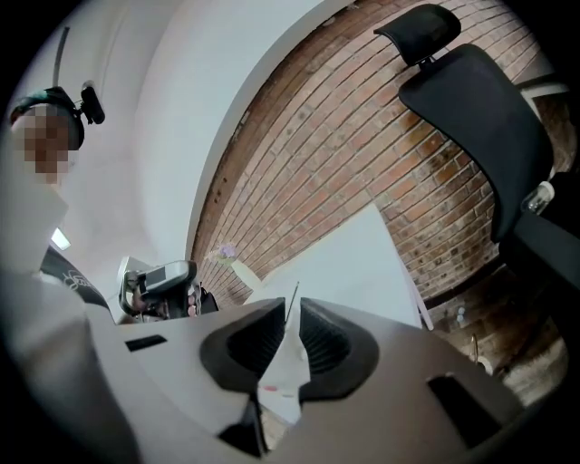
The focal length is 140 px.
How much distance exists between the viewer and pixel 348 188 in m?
0.519

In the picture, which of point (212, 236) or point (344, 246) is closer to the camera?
point (344, 246)

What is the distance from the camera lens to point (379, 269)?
0.739ft

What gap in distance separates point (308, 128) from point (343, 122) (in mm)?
141

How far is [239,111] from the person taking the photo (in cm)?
47.0

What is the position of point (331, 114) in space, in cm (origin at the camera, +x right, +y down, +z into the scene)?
(15.2, -44.8, 41.8)

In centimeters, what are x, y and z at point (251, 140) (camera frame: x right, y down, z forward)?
(-19.9, -45.2, 59.3)

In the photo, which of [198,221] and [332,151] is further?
[198,221]

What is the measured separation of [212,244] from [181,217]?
0.357 meters

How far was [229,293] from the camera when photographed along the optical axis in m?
1.504

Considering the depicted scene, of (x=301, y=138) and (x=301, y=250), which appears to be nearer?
(x=301, y=138)

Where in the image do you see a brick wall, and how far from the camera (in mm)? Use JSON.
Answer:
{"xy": [362, 155], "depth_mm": 443}

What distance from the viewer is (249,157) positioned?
63.8 centimetres

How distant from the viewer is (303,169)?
0.561 m

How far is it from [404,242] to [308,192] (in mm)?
489

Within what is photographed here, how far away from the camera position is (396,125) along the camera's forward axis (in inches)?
13.44

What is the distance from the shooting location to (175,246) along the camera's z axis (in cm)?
130.9

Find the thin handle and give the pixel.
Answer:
(292, 295)

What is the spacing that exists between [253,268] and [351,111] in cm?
111.5
